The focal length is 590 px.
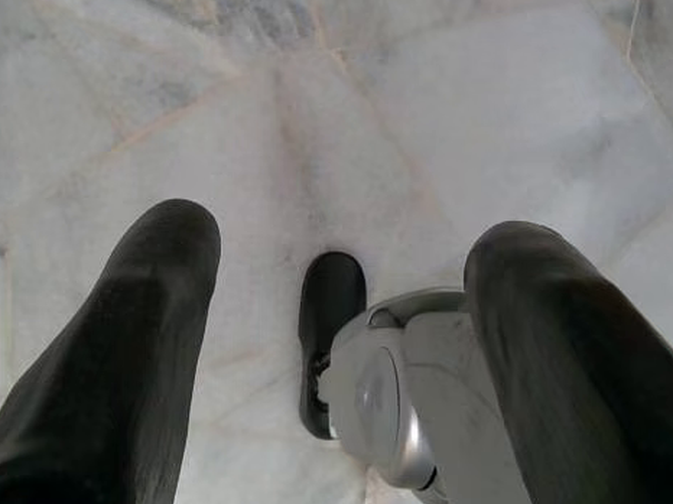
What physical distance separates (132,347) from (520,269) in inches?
2.19

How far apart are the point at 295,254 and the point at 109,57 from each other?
11.74 inches

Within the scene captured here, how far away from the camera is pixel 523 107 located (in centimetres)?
67.8

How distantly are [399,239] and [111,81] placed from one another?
1.179 feet

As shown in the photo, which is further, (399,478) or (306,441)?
(306,441)

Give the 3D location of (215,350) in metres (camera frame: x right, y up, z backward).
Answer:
(-0.129, -0.104, -0.632)

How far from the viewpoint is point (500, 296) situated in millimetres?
92

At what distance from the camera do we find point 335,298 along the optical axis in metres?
0.62

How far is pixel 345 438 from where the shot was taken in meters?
0.36

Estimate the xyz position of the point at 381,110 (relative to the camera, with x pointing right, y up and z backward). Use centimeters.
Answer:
(5.0, 15.8, -65.6)

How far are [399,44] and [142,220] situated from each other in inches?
24.32

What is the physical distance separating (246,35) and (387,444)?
49.9 centimetres

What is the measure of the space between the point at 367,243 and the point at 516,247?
55.8 cm

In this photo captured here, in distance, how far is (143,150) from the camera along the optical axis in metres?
0.63

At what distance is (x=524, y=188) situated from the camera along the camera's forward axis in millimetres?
677

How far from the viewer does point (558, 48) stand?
0.69 meters

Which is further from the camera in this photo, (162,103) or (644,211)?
(644,211)

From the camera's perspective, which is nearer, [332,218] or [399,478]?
[399,478]

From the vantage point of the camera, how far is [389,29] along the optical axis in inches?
25.96

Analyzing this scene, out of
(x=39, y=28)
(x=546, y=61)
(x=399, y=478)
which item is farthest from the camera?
(x=546, y=61)

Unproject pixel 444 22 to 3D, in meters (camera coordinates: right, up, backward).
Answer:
(0.123, 0.262, -0.668)

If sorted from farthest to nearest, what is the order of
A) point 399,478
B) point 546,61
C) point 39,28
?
point 546,61 > point 39,28 > point 399,478

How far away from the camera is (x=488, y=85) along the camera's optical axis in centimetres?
67.3
